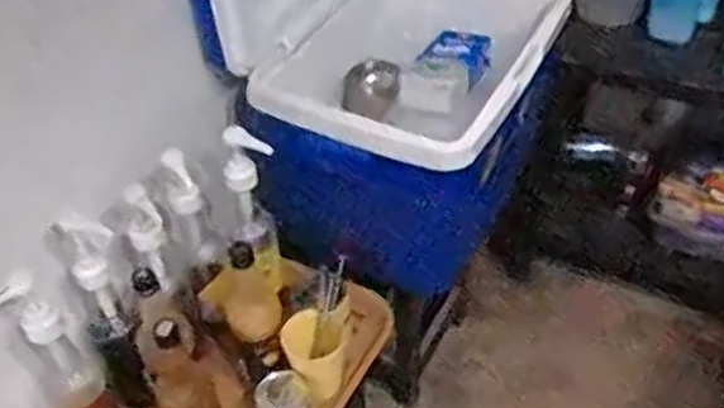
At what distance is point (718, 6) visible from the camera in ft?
4.976

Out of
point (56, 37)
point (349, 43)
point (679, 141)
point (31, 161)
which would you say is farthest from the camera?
point (679, 141)

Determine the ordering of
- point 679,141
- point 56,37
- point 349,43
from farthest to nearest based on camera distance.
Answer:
point 679,141 → point 349,43 → point 56,37

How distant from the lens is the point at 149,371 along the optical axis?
1.007 metres

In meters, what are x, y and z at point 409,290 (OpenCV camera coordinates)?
(0.084, 0.154, 1.398)

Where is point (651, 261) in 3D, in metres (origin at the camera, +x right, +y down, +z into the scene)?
(0.635, 0.126, 1.720)

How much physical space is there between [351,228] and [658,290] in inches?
33.43

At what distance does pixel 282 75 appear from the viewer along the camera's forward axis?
1.257m

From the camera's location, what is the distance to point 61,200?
3.951ft

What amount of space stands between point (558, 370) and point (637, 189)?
1.397ft

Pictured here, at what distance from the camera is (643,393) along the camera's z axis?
5.322 feet

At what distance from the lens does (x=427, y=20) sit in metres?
1.431

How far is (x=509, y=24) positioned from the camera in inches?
58.55

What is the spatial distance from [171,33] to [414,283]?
1.913ft

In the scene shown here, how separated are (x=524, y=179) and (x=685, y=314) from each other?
1.502 ft

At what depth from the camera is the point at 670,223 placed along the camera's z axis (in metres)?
1.689

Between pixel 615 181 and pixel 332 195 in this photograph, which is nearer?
pixel 332 195

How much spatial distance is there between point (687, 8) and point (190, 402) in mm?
1166

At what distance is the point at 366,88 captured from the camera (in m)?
1.372

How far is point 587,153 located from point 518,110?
7.60 inches

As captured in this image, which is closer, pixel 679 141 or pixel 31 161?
pixel 31 161

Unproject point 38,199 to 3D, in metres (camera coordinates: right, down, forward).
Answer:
(-0.472, -0.006, 1.164)

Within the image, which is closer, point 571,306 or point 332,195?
point 332,195
